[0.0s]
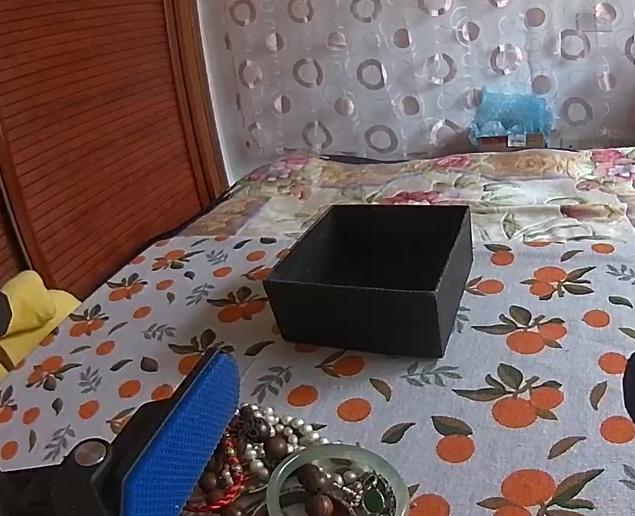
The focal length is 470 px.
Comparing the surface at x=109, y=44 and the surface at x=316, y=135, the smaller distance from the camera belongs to the surface at x=109, y=44.
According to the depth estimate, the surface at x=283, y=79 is 7.3 ft from the camera.
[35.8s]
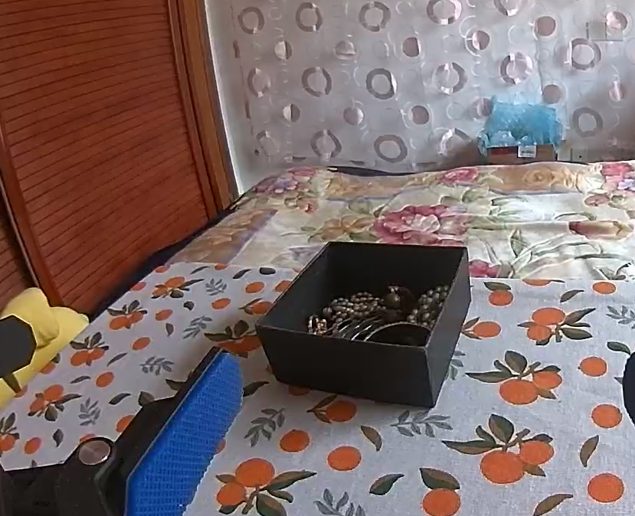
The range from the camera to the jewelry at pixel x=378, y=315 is 1.2 ft.
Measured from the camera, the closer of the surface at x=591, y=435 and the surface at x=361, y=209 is the surface at x=591, y=435.
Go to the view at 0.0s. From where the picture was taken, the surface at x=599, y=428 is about 0.7 ft away.
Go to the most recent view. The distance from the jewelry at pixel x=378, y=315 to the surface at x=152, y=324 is 0.8 ft.
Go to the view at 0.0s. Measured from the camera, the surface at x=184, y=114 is 4.7 ft away.
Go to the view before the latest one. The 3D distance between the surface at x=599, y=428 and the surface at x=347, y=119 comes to 7.1 ft.
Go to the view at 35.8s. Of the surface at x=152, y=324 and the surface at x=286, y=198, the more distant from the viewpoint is the surface at x=286, y=198.
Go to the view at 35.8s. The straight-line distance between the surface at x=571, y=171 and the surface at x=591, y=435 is 4.2 ft.
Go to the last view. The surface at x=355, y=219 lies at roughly 4.4 ft from the camera.
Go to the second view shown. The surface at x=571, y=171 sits 4.2 ft from the camera.
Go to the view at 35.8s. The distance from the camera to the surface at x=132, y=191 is 4.0 ft.
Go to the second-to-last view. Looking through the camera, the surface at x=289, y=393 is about 1.0 ft away.
